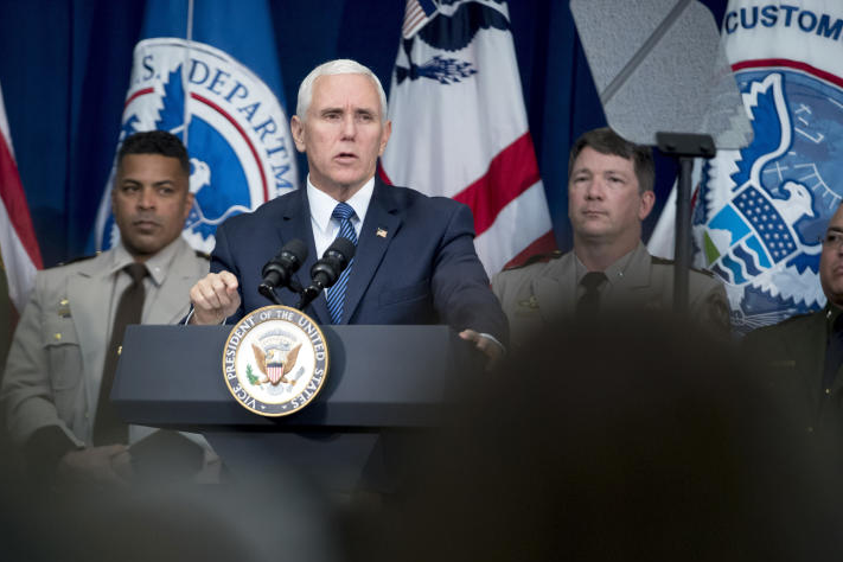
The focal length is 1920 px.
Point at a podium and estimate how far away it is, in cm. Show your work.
Pixel: (314, 432)
Edge pixels: (115, 400), (481, 375)
Apparent size = √((481 − 115)² + (400 − 375)²) = 367 px
Physical size ≈ 60.2 cm
Distance = focal length × physical size / apparent size = 1920 × 60.2 / 367 = 314.9 cm
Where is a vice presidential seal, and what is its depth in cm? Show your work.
Pixel: (275, 361)
Edge pixels: (256, 413), (294, 308)
Apparent size = √((294 − 256)² + (413 − 308)²) = 112 px
Physical size ≈ 17.9 cm
Distance = focal length × physical size / apparent size = 1920 × 17.9 / 112 = 306.9 cm
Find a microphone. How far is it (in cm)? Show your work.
Pixel: (327, 269)
Edge pixels: (298, 308), (350, 240)
Apparent size = √((350 − 298)² + (308 − 240)²) = 86 px
Physical size ≈ 15.3 cm
Distance = focal length × physical size / apparent size = 1920 × 15.3 / 86 = 341.6 cm
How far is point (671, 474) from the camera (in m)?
1.733
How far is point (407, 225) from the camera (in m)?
3.950
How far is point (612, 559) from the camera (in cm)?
174.7
